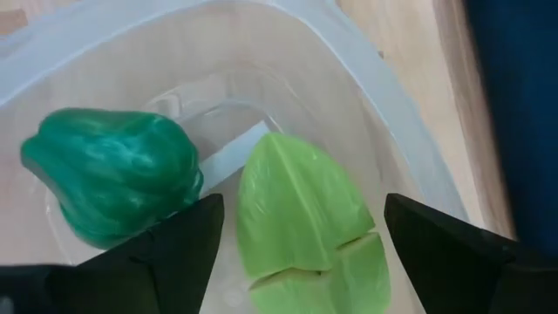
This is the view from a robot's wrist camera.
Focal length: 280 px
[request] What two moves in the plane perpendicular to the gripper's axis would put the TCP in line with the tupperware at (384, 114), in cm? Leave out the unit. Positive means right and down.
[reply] (3.5, -3.2)
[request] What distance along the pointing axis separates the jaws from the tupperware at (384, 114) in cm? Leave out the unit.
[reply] 2.6
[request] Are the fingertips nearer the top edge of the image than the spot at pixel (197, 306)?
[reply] yes
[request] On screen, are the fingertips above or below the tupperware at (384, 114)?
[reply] below
